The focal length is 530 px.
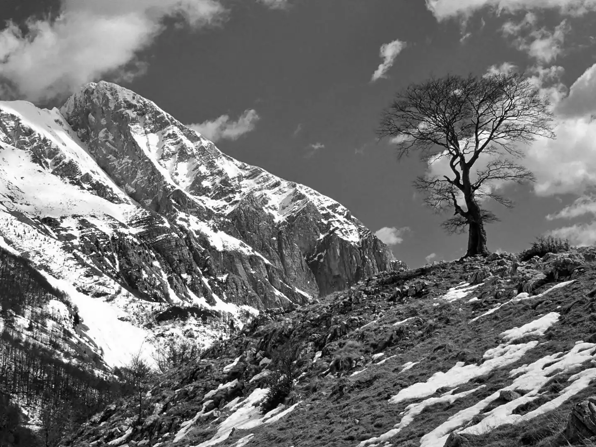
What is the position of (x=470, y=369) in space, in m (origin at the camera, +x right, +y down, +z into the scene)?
(4.85, 4.13, 15.31)

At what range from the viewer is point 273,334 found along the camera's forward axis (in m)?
28.8

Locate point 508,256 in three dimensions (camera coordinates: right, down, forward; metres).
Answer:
(11.07, 1.74, 28.67)

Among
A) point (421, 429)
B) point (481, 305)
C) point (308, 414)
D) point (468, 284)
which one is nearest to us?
point (421, 429)

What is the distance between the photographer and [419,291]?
27.1 meters

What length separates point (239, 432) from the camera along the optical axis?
759 inches

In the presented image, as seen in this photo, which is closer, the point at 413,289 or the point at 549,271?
the point at 549,271

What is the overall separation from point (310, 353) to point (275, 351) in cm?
342

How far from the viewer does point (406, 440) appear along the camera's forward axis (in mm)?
12461

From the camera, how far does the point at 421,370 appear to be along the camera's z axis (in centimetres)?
1682

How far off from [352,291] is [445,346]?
570 inches

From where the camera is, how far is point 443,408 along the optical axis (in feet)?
44.2

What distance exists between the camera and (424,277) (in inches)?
1161

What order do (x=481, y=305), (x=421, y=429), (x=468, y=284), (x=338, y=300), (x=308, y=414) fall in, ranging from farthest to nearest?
(x=338, y=300) > (x=468, y=284) > (x=481, y=305) > (x=308, y=414) > (x=421, y=429)

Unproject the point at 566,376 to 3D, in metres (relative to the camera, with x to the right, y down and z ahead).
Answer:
(5.99, 3.41, 12.23)

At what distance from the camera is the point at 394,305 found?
26428 millimetres

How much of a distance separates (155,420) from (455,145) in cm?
2209

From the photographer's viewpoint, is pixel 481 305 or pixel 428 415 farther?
pixel 481 305

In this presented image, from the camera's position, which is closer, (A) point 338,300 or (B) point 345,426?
(B) point 345,426

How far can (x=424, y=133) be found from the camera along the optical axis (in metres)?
31.8

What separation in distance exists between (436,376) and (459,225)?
18.5 metres

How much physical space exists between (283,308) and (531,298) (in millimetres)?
21293

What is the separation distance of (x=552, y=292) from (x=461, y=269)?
10.1 metres
